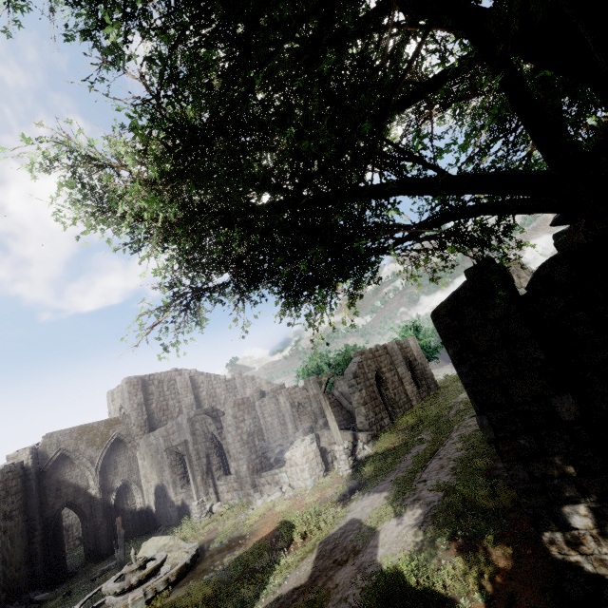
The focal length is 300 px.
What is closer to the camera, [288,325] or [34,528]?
[288,325]

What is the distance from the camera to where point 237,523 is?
1392cm

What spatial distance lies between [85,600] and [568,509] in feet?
49.3

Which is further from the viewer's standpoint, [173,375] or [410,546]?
[173,375]

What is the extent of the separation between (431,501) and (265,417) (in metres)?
31.8

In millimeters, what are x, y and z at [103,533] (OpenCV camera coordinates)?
(-15377, 17558, 23266)

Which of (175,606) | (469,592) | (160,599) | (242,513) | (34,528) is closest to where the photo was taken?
(469,592)

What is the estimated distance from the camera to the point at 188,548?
11.7 m

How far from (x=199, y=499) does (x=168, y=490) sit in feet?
24.3

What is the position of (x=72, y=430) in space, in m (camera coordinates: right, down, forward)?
(-18.79, 10.30, 24.69)

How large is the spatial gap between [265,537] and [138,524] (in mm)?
21652

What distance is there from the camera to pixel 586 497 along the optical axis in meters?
4.33

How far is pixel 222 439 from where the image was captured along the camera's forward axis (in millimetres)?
20062

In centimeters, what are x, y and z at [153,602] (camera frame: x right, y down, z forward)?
(-468, 929, 945)

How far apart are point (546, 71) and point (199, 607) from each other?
12286 mm

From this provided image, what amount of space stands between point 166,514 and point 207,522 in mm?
11076

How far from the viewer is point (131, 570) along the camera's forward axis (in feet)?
35.0

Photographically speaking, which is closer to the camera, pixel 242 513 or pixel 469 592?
pixel 469 592

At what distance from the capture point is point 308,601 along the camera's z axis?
655 cm

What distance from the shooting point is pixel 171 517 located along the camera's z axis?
23547 millimetres

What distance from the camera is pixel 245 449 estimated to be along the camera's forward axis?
18.2m

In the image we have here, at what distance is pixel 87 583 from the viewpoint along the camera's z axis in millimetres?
16344

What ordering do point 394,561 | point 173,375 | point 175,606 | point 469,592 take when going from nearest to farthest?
point 469,592, point 394,561, point 175,606, point 173,375
